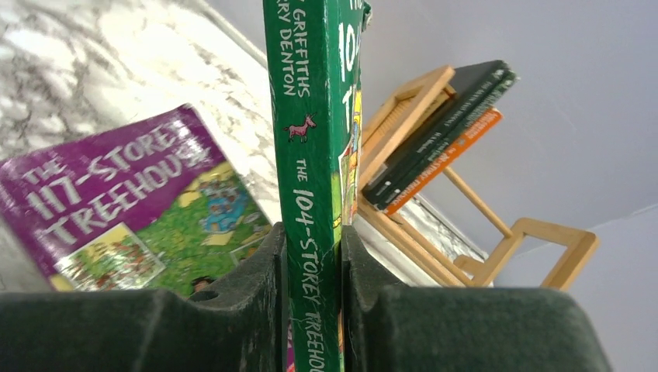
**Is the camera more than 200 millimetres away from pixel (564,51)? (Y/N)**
Y.

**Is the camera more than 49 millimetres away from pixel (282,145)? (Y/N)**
Y.

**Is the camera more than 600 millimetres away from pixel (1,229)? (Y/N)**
N.

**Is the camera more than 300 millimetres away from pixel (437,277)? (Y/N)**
Y.

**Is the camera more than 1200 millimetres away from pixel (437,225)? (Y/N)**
N.

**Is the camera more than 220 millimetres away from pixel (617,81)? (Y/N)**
Y.

